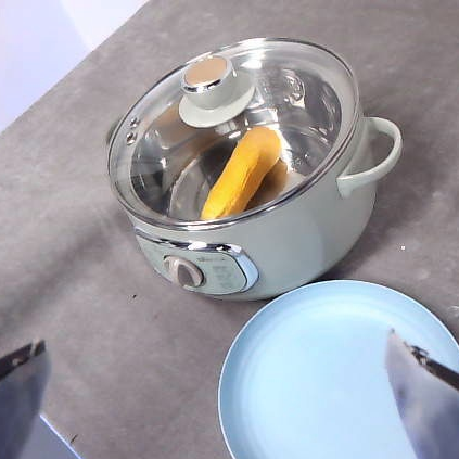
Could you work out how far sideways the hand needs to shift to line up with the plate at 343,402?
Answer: right: 10.0 cm
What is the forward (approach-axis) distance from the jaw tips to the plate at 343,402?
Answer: 21.7 cm
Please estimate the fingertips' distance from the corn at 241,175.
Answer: 36.9 cm
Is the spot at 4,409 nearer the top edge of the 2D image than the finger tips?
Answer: no
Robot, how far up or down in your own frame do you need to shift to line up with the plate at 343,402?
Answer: down: 18.2 cm
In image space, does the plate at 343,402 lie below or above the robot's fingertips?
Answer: below
